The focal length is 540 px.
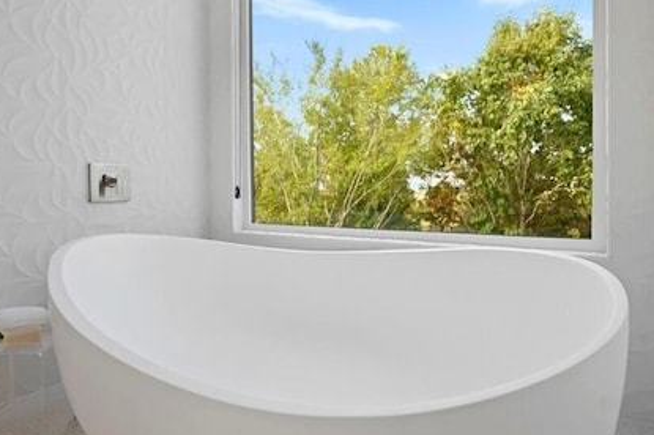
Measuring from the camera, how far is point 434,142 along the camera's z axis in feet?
6.65

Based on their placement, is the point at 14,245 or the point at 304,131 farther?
the point at 304,131

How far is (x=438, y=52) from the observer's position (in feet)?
6.57

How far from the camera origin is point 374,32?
2.19m

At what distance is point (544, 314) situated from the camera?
4.33ft

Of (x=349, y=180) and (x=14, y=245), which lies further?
(x=349, y=180)

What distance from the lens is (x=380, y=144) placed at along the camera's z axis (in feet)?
7.20

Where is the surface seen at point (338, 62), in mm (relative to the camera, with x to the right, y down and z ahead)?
(51, -666, 2296)

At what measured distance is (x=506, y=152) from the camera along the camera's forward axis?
1853mm

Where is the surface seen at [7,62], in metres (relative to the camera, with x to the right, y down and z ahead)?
(-0.99, -0.49, 1.78)

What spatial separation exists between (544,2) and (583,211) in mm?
719

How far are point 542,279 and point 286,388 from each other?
86 cm

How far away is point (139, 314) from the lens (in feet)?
5.73

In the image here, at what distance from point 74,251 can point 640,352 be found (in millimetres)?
1577

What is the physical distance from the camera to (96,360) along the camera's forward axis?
91cm

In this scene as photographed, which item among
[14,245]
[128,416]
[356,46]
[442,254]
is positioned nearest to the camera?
[128,416]

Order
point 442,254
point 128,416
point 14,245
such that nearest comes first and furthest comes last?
point 128,416 < point 442,254 < point 14,245

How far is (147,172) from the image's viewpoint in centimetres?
223

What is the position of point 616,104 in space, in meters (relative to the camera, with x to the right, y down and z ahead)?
(0.83, -0.32, 1.47)

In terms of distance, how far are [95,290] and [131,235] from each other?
31 centimetres

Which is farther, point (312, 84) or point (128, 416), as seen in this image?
point (312, 84)

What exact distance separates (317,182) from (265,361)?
0.86m

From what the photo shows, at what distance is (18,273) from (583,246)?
180 cm
